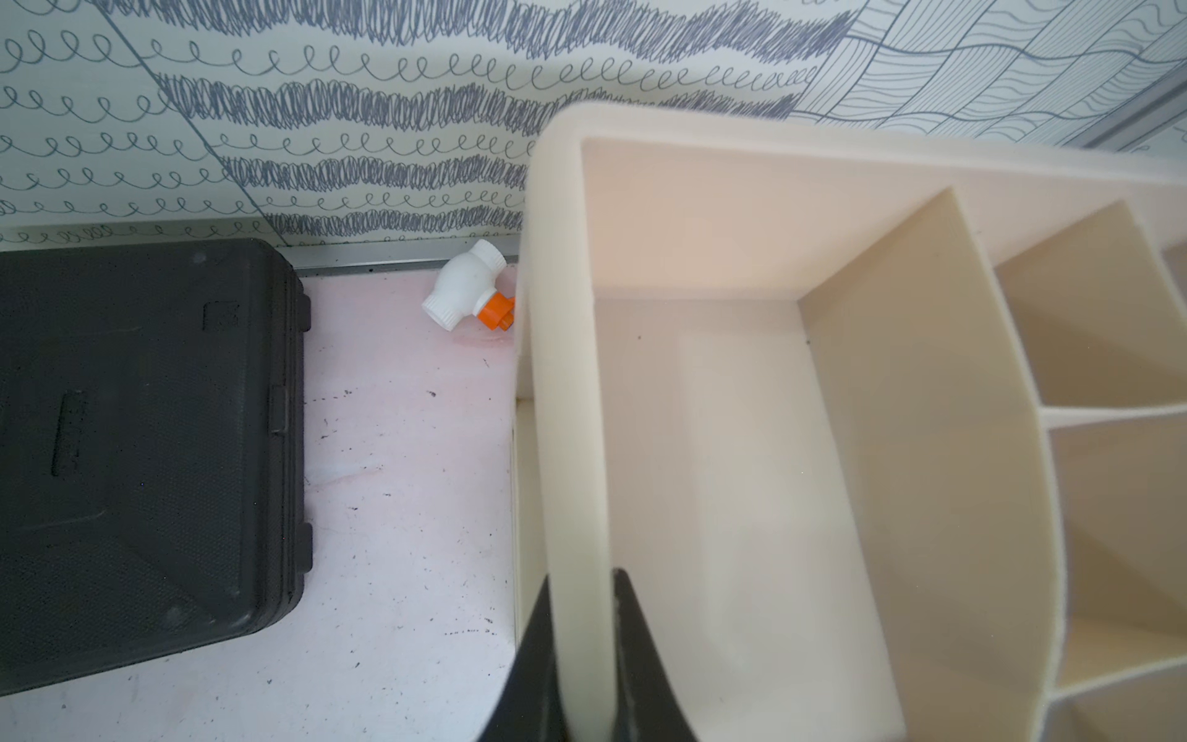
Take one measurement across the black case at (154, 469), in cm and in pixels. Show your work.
Real size ≈ 22.5 cm
Opposite edges: (152, 244), (156, 656)
Apparent size = √((156 − 152)² + (656 − 244)²) = 412 px
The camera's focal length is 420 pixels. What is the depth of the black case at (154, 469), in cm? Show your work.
Depth = focal length × real size / apparent size = 420 × 22.5 / 412 = 22.9 cm
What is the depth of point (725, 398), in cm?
15.4
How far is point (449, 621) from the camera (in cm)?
29.0
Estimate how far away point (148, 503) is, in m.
0.225
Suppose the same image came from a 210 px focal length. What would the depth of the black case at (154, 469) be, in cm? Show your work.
Depth = focal length × real size / apparent size = 210 × 22.5 / 412 = 11.5 cm
